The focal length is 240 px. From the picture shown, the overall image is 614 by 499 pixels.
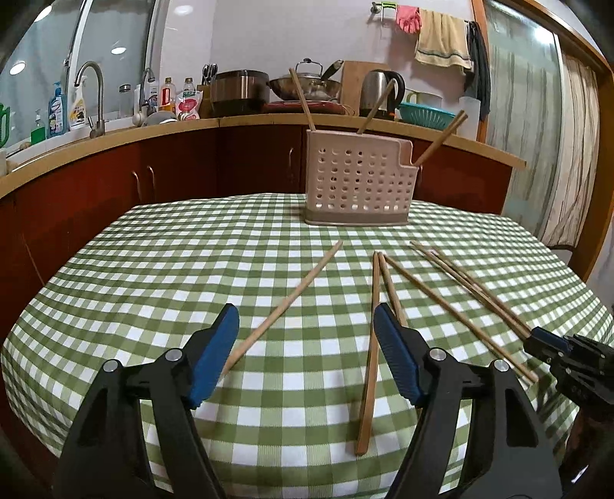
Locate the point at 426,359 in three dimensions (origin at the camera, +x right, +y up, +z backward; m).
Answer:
(0.043, -0.040, -0.070)

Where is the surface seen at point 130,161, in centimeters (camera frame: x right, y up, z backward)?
(-48.4, 23.9, -48.3)

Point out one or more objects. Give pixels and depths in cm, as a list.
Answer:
- perforated beige utensil holder (358,182): 34.2 cm
- lone chopstick (291,299): 22.1 cm
- kitchen counter (184,126): 63.3 cm
- green checked tablecloth (191,276): 24.4 cm

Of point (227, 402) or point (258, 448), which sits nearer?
point (258, 448)

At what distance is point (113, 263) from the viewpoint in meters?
0.252

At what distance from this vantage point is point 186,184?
0.729m

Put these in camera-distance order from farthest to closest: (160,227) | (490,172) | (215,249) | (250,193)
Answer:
(250,193) → (490,172) → (160,227) → (215,249)

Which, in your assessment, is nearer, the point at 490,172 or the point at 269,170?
the point at 490,172

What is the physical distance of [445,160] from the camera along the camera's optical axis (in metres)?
0.610

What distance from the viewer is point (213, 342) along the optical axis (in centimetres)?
8.6

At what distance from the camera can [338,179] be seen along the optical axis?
0.337m

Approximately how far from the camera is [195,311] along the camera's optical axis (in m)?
0.198

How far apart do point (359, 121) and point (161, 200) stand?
0.661m

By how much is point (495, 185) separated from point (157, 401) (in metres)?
0.884

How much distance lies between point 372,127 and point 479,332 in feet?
2.104

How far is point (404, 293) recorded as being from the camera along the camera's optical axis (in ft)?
0.774

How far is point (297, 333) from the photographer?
0.187 m

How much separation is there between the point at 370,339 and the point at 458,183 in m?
0.682
